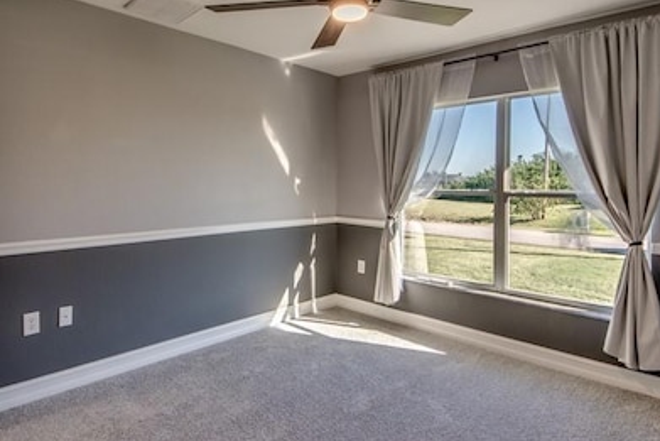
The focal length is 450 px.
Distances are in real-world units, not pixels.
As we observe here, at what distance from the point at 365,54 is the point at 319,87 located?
68cm

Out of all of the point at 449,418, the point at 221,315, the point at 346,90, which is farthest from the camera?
the point at 346,90

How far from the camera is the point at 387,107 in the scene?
13.6 ft

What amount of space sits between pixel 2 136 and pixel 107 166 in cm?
61

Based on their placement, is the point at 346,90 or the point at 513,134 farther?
the point at 346,90

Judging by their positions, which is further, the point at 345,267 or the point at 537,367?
the point at 345,267

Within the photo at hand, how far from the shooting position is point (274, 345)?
11.6ft

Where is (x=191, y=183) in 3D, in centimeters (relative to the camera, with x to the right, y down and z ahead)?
(-107, -29, 337)

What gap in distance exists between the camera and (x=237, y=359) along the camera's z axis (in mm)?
3261

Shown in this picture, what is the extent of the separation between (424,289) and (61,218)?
2.93 m

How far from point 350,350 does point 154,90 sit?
2414 millimetres

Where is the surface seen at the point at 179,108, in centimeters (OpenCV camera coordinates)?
(-113, -83, 325)

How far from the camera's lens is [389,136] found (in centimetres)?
416

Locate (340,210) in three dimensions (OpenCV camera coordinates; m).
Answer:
(0.09, -0.11, 4.71)

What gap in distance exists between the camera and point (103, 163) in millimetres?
2849

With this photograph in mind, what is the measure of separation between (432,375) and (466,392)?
27 centimetres

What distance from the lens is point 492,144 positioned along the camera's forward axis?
3.69 metres

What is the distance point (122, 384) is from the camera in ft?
9.22

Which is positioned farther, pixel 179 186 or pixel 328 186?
pixel 328 186

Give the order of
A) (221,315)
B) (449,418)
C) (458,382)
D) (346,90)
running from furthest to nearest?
(346,90) > (221,315) > (458,382) > (449,418)

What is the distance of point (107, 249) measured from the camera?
2893 millimetres

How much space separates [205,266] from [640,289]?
2.93m

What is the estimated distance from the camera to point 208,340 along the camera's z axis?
3.52 metres
